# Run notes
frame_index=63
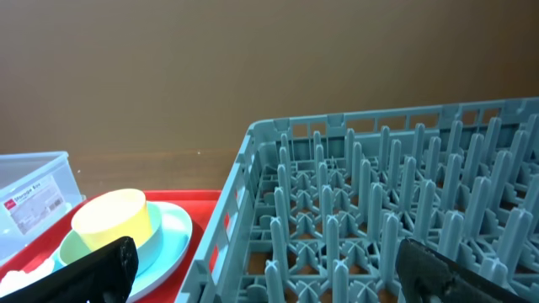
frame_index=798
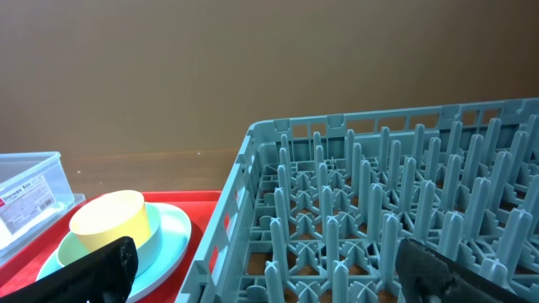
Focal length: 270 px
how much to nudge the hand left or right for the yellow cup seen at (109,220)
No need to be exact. 17 cm to the left
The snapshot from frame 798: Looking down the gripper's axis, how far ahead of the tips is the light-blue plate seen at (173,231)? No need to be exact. 22 cm
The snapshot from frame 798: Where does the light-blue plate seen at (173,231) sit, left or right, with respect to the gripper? left
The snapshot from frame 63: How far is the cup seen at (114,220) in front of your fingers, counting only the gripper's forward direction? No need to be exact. 15 cm
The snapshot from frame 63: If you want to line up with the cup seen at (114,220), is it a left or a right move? left
